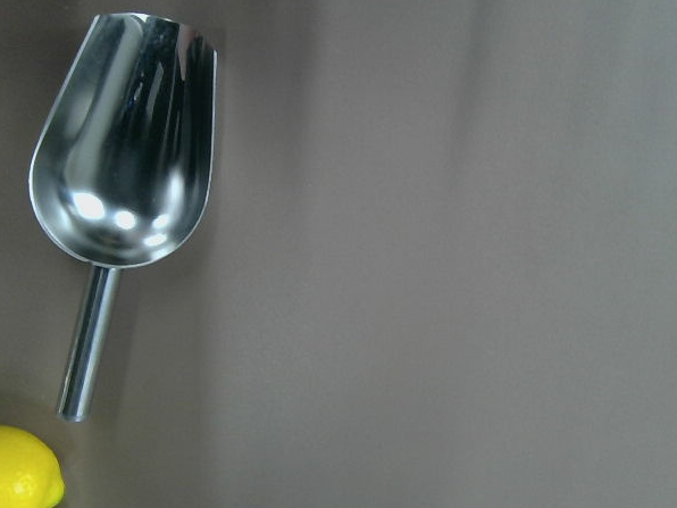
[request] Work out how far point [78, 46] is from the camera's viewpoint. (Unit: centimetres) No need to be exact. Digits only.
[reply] 32
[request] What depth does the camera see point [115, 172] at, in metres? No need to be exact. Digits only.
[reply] 0.31
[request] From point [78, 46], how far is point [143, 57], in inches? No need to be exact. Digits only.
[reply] 2
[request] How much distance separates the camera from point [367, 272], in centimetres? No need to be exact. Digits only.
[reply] 36
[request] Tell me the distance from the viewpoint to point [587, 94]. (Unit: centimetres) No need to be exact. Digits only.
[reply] 34
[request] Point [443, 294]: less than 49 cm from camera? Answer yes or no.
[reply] Yes.
